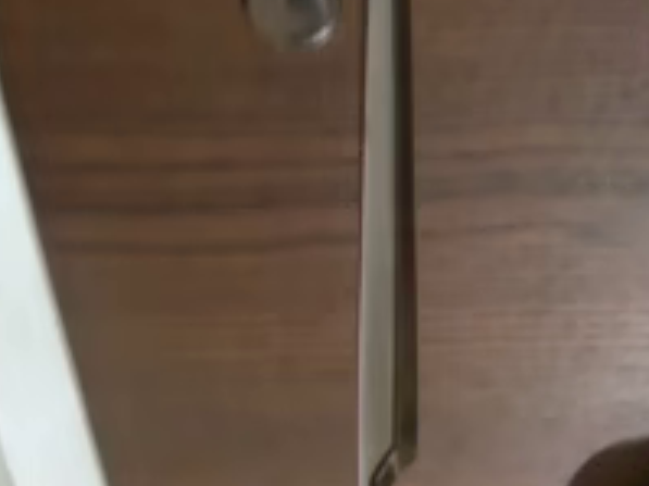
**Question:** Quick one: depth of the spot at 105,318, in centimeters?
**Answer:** 24.6 cm

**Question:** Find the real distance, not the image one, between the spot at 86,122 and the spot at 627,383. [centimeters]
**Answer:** 13.6 cm

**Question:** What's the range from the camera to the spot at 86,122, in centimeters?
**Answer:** 22.4 cm

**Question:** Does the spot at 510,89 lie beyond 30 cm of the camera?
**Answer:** No

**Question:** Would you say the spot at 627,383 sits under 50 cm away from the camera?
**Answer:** Yes

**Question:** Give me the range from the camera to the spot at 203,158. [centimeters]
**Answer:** 22.6 cm

